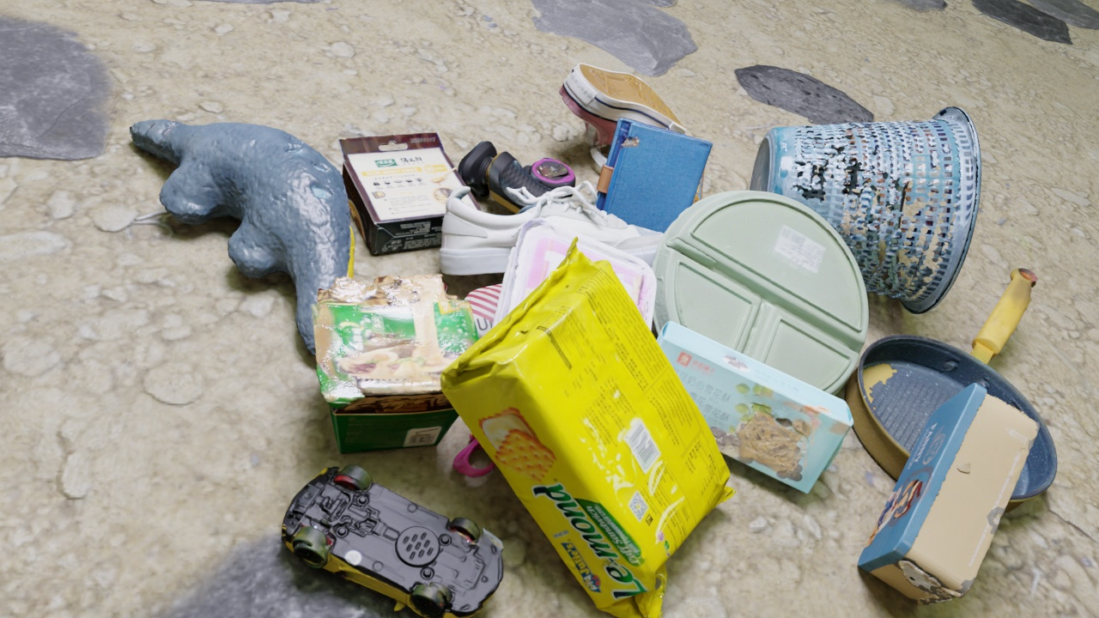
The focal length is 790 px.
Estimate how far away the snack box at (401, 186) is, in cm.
80.5
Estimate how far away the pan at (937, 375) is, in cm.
80.8
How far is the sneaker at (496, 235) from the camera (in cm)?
77.3
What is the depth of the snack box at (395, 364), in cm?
60.0
